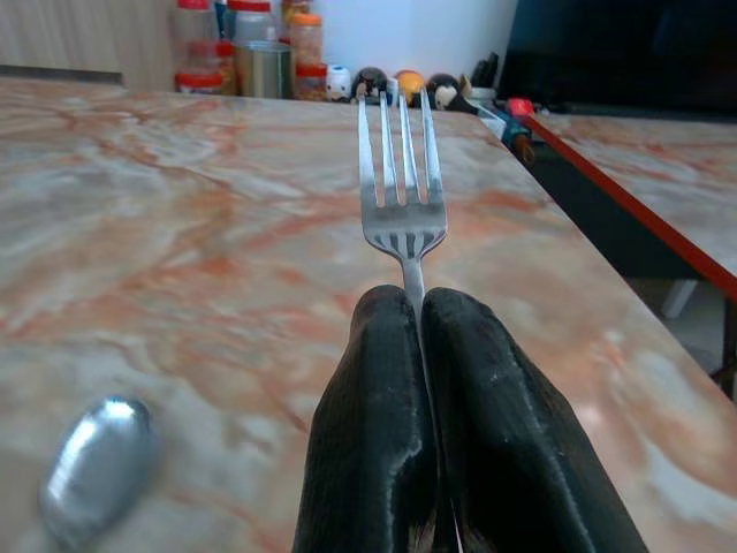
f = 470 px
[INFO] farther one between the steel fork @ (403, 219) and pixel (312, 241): Pixel (312, 241).
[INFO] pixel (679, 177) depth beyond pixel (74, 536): 0.39 m.
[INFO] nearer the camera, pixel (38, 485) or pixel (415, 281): Pixel (415, 281).
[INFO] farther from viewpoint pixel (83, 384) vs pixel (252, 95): Pixel (252, 95).
